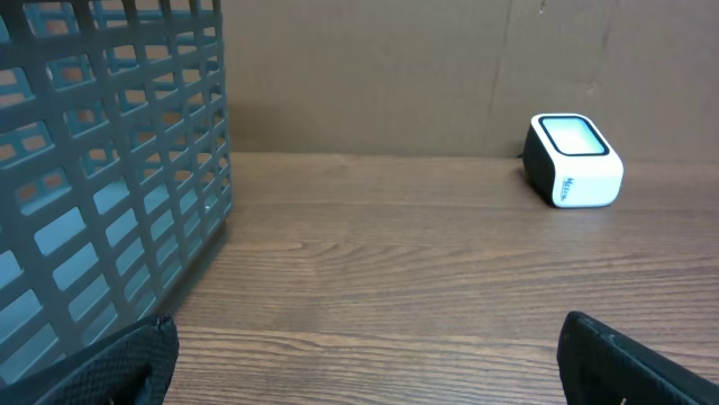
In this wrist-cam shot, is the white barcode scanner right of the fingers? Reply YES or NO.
YES
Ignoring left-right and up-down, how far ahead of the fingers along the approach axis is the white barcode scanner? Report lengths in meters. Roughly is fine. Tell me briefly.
0.35 m.
